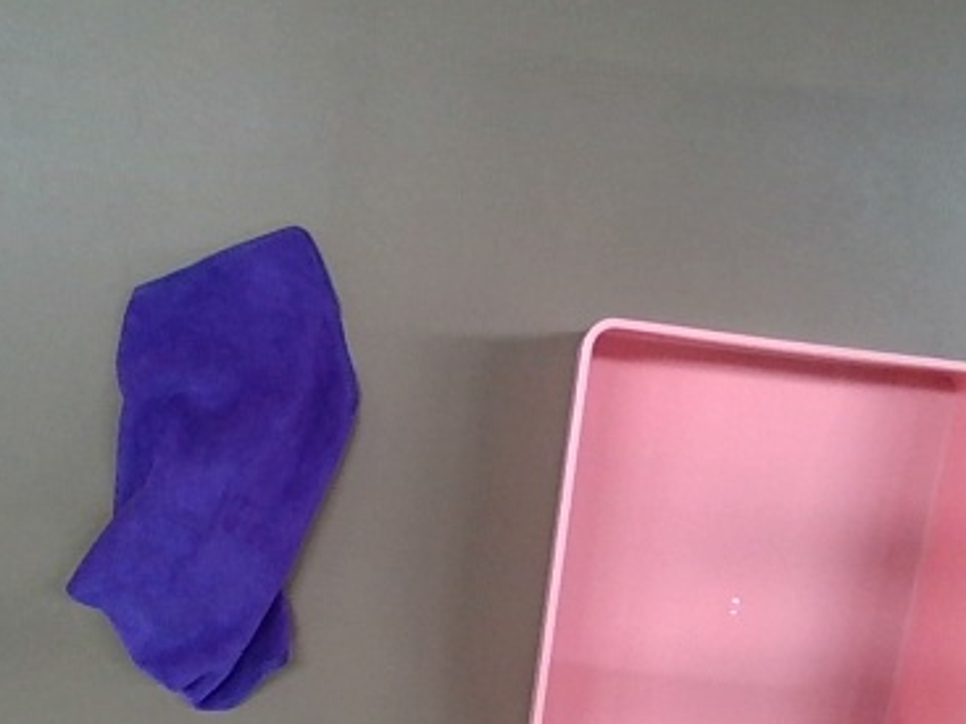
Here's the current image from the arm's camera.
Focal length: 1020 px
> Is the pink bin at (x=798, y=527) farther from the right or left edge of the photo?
left
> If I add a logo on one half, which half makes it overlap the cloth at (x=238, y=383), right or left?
left
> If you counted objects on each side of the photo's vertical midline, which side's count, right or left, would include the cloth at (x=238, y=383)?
left
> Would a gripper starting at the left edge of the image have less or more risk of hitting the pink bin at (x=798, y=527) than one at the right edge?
less
